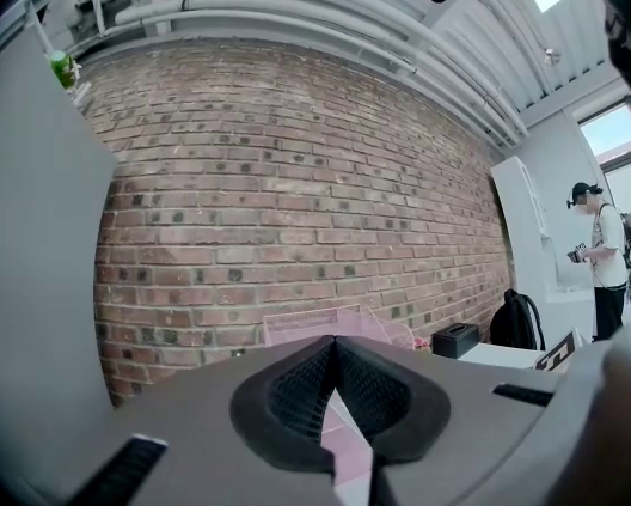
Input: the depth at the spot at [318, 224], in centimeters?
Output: ~60.7 centimeters
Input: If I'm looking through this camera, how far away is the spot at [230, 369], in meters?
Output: ~0.070 meters
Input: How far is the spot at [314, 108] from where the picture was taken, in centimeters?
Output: ~68.7 centimeters
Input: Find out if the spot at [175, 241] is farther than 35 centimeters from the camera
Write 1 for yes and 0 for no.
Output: 1
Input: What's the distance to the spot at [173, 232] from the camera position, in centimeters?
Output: ~48.2 centimeters
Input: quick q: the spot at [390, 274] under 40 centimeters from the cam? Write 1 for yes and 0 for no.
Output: 0
